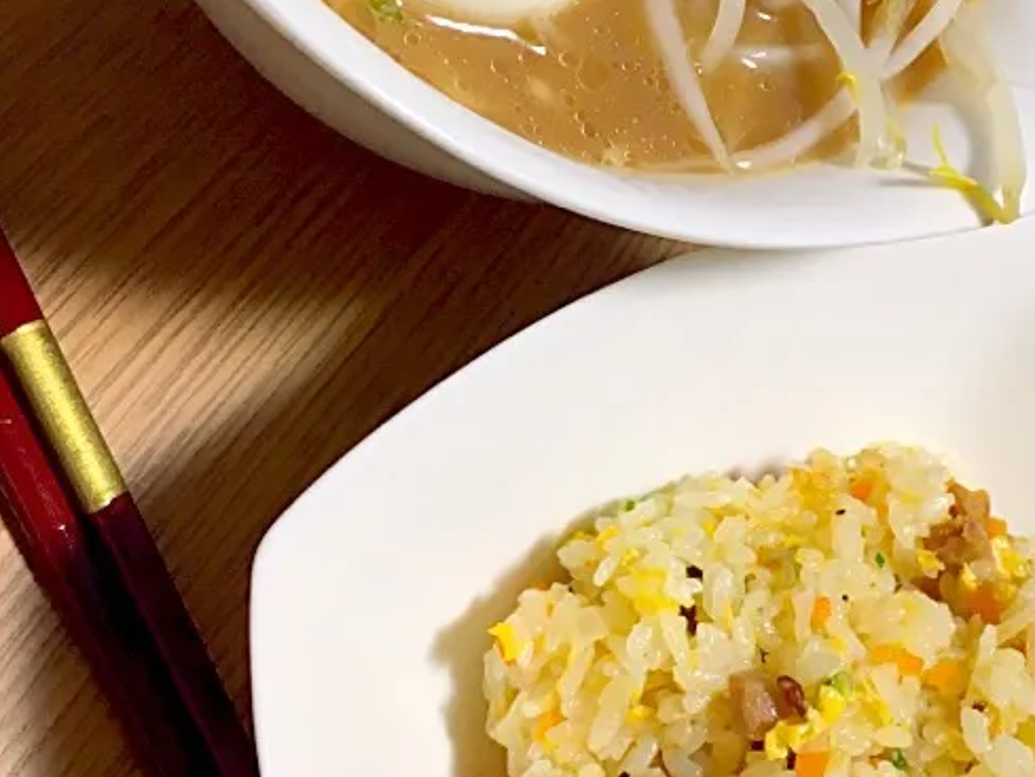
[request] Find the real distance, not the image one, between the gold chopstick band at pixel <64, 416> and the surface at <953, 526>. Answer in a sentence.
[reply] The distance separating the gold chopstick band at pixel <64, 416> and the surface at <953, 526> is roughly 5.1 inches.
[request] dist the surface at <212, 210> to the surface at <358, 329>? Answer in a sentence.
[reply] The vector from the surface at <212, 210> to the surface at <358, 329> has a length of 1.1 inches.
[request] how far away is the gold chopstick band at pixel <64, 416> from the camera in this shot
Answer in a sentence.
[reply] From where the picture was taken, the gold chopstick band at pixel <64, 416> is about 13.5 inches away.
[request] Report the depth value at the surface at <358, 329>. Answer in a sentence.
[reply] Measured from the camera, the surface at <358, 329> is 14.9 inches away.
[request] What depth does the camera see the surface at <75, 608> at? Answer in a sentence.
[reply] Relative to the camera, the surface at <75, 608> sits at a depth of 13.4 inches.
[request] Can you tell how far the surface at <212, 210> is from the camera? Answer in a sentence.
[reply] The depth at the surface at <212, 210> is 14.7 inches.
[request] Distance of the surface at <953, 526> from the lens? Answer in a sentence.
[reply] The camera's distance to the surface at <953, 526> comes out to 15.1 inches.
